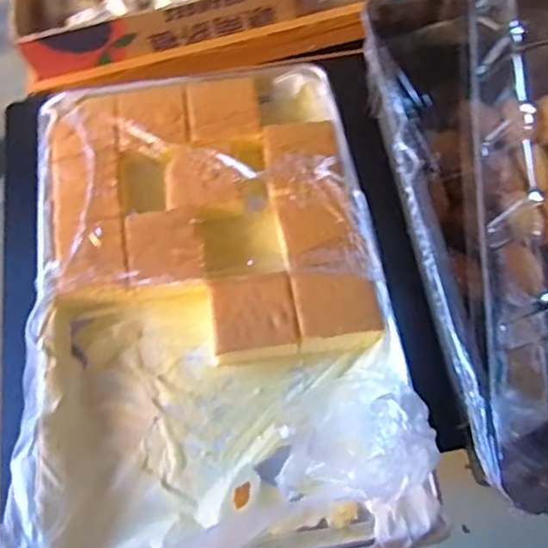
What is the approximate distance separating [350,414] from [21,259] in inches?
17.34

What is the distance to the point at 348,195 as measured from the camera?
0.767 meters

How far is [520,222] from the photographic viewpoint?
73.6cm

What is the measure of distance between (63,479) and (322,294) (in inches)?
13.46

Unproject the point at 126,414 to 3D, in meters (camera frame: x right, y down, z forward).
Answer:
(-0.172, 0.157, 0.716)

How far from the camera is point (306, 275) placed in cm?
72.7

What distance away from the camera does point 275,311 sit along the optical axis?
711 millimetres

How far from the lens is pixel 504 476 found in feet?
1.874

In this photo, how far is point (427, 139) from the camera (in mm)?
693

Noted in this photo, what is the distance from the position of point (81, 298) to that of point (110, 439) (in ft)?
0.534

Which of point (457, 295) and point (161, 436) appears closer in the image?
point (457, 295)

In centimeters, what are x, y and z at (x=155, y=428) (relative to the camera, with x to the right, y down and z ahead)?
(-13.7, 16.9, 70.6)

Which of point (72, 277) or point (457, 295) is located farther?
point (72, 277)

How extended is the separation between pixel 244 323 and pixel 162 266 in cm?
11.7

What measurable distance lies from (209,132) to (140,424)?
1.217 ft

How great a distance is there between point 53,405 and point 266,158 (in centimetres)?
38.9

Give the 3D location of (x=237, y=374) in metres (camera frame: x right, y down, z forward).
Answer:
(-0.045, 0.112, 0.731)

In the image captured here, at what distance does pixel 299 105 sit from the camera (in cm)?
86.7

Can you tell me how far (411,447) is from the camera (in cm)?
60.3

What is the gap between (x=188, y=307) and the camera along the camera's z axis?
749 mm
